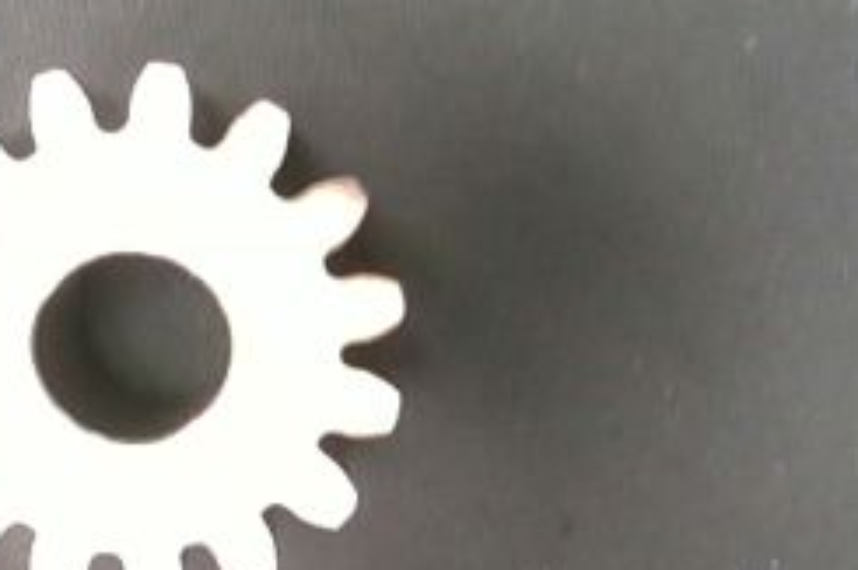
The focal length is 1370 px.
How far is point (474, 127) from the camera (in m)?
0.124
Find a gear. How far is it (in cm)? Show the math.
Location: (96, 194)
Edge pixels: (120, 560), (138, 77)
Span in the image = √((138 - 120)² + (560 - 77)²) = 483 px
Physical span ≈ 3.8 cm
Depth = focal length · physical span / span in the image = 1370 · 3.8 / 483 = 10.8 cm
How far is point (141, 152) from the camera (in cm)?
10.4
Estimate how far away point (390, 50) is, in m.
0.123
